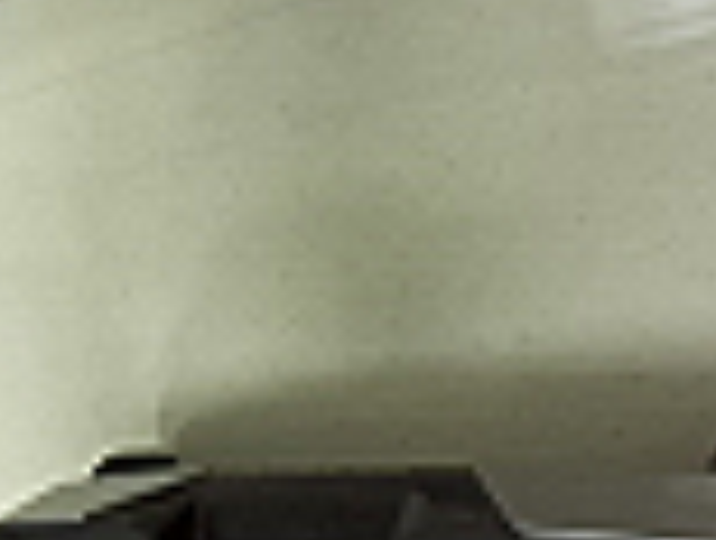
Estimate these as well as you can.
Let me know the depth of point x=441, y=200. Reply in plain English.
Around 32.1 inches.
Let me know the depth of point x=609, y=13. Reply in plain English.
Around 29.9 inches.
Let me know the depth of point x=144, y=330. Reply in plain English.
Around 38.3 inches.
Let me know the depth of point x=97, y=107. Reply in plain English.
Around 40.4 inches.
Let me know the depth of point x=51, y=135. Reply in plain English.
Around 41.9 inches.
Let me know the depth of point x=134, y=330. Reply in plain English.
Around 38.6 inches.
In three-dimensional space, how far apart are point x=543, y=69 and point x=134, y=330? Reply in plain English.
Roughly 21.0 inches.
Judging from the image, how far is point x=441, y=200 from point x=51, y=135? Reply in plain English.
My estimate is 21.7 inches.
